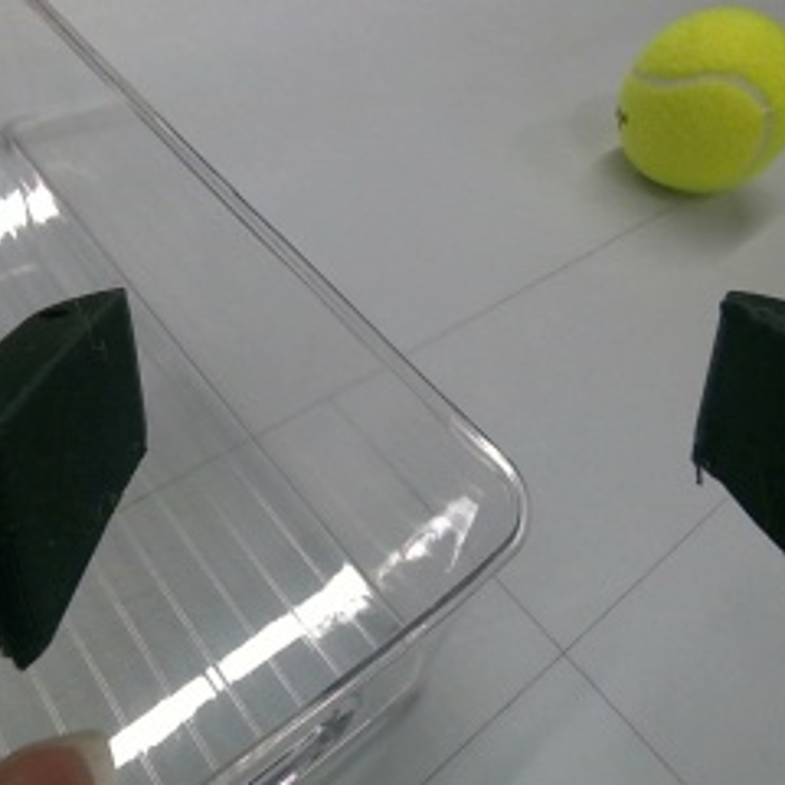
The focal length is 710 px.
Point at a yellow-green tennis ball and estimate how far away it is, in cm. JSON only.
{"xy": [714, 89], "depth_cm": 24.6}
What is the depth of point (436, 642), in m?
0.156
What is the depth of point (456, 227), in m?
0.258
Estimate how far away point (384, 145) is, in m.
0.286
